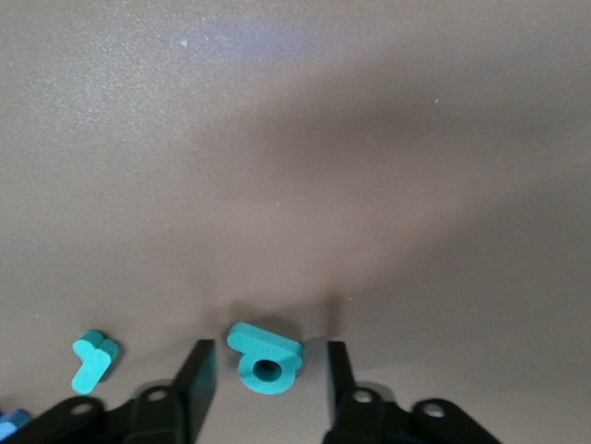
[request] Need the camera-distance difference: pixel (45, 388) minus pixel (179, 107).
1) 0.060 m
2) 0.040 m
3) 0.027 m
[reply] 2) 0.040 m
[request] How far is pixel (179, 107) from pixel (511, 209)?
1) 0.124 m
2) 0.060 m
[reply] 1) 0.124 m
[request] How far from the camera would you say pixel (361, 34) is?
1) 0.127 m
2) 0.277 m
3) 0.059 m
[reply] 1) 0.127 m
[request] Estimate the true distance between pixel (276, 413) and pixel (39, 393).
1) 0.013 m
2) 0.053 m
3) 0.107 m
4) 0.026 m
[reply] 3) 0.107 m
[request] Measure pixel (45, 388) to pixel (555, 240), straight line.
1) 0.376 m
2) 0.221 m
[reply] 2) 0.221 m
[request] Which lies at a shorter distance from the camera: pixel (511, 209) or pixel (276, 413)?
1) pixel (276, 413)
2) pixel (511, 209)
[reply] 2) pixel (511, 209)
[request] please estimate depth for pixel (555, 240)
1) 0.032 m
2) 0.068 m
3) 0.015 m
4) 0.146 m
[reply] 4) 0.146 m
